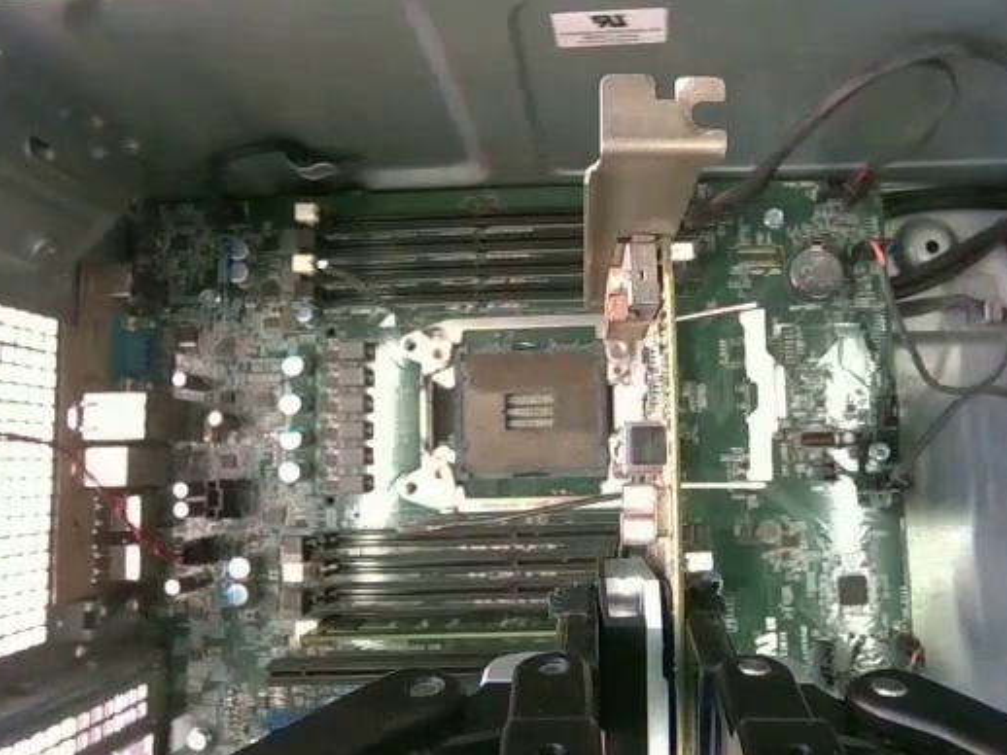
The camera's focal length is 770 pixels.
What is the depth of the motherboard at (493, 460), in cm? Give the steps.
Real size ≈ 29.3 cm
Edge pixels: (127, 492), (894, 427)
Apparent size = √((894 - 127)² + (492 - 427)²) = 770 px
Depth = focal length · real size / apparent size = 770 · 29.3 / 770 = 29.3 cm
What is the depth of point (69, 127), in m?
0.236
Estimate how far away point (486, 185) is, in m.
0.311
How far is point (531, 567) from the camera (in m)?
0.291
